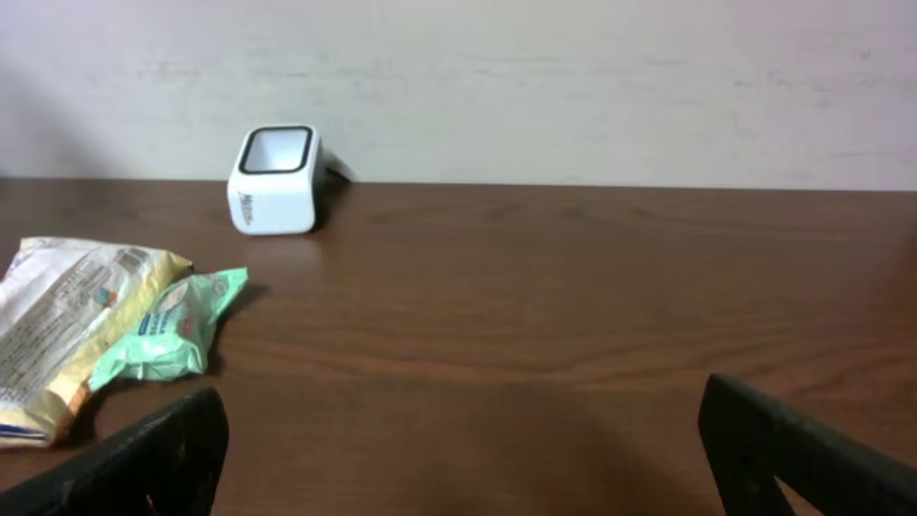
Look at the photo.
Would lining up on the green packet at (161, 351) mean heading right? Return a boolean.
False
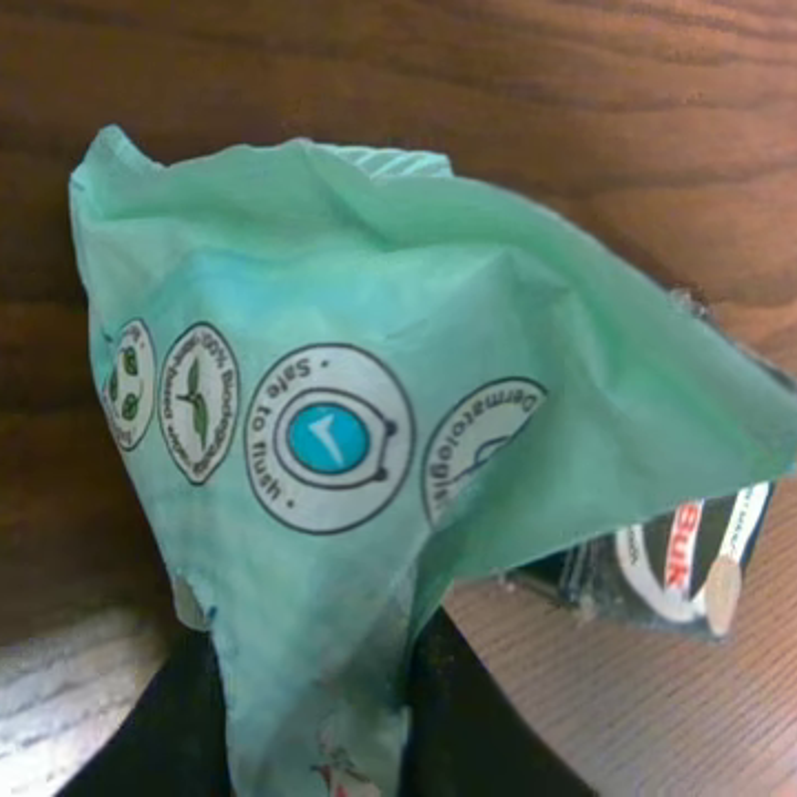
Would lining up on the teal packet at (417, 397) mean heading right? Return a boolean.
True
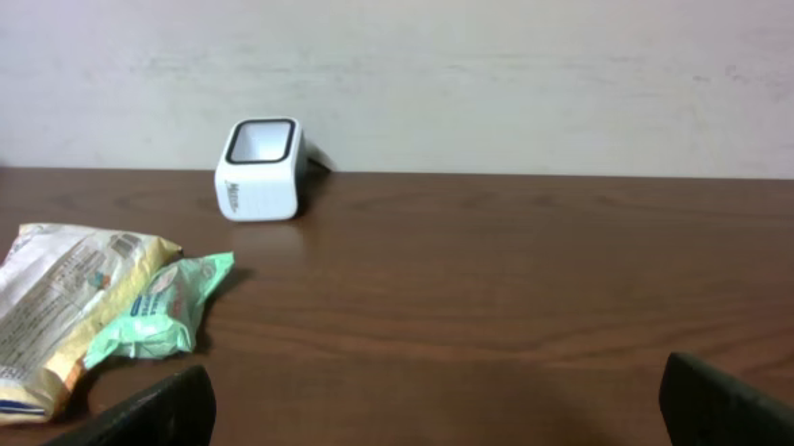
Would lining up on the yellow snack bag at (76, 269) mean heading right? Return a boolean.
False
